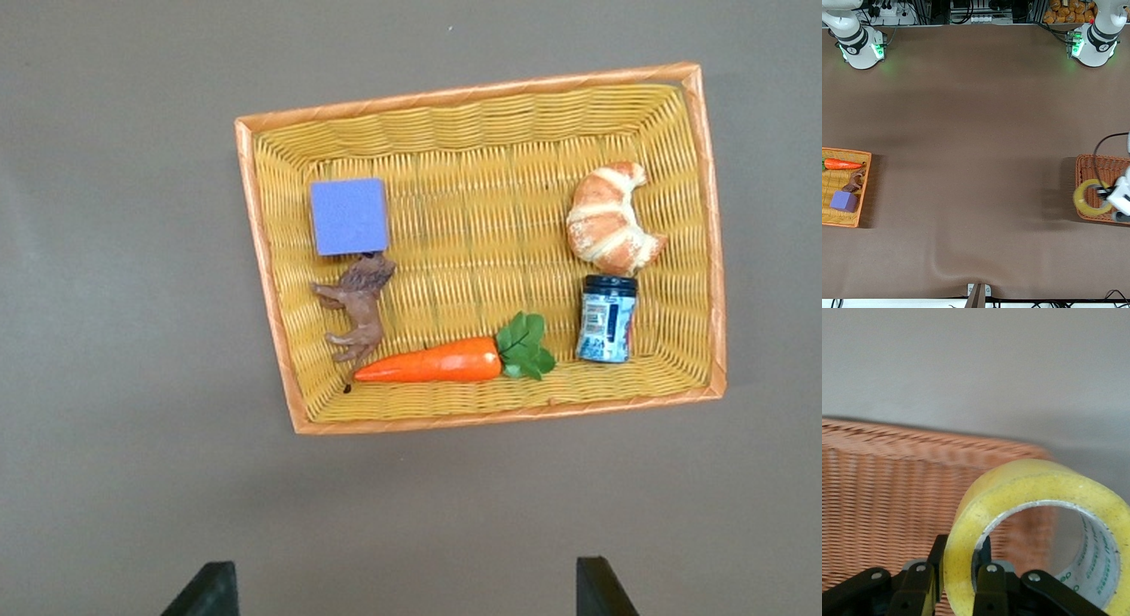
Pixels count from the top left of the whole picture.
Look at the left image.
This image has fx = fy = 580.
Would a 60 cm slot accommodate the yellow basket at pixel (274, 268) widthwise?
yes
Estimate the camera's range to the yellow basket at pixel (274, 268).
0.503 m
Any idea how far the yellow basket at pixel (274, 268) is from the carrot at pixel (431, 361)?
0.165 m
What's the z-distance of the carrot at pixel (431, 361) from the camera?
0.546 m
